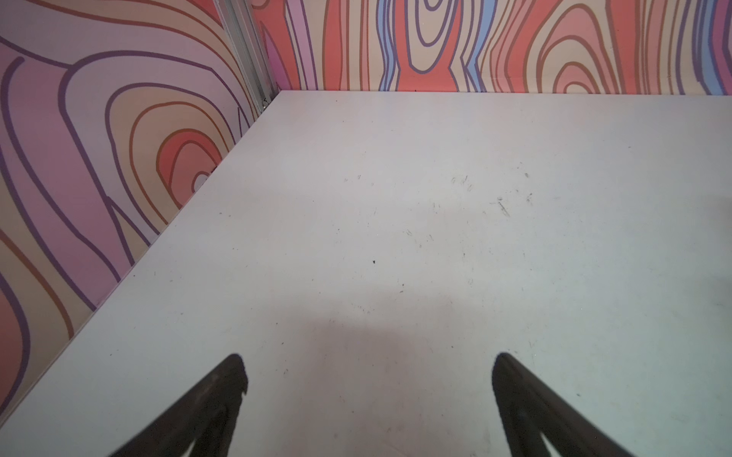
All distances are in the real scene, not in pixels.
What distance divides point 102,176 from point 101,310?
0.127 m

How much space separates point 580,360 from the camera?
0.490 feet

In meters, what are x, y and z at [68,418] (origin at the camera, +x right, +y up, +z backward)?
(-0.179, -0.109, -0.154)

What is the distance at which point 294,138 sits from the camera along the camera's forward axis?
32.0cm

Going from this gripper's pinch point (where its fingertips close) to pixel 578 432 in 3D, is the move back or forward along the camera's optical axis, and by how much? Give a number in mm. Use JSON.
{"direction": "back", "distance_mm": 34}

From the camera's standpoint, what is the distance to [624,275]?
178 millimetres

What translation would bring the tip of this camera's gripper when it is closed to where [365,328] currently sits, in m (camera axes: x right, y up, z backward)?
(0.000, -0.014, -0.077)

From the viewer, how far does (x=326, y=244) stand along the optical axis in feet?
0.711

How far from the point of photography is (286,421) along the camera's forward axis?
143mm

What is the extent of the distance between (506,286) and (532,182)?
0.373ft

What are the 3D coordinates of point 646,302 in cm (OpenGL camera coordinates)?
(18.2, -4.7, -16.6)

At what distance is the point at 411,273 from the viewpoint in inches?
7.61

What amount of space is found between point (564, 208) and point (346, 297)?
197mm

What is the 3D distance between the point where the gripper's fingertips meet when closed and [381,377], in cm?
6.9

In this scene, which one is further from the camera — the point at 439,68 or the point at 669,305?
the point at 439,68

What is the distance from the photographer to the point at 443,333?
0.541 feet

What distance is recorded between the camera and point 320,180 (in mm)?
269

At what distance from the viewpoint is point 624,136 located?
0.887 feet

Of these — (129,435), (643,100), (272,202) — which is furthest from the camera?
(643,100)

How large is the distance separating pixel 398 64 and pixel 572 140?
0.251 metres

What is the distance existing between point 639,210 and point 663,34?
26.1 centimetres

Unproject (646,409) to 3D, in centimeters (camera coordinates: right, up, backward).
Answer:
(14.6, -9.0, -13.3)

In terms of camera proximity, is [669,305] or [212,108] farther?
[212,108]

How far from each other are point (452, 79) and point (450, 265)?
0.310 m

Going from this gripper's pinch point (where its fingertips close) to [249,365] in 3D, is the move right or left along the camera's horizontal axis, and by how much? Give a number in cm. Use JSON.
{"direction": "left", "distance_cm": 7.4}

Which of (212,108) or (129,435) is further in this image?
(212,108)

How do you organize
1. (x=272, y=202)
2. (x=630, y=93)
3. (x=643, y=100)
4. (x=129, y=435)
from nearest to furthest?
1. (x=129, y=435)
2. (x=272, y=202)
3. (x=643, y=100)
4. (x=630, y=93)
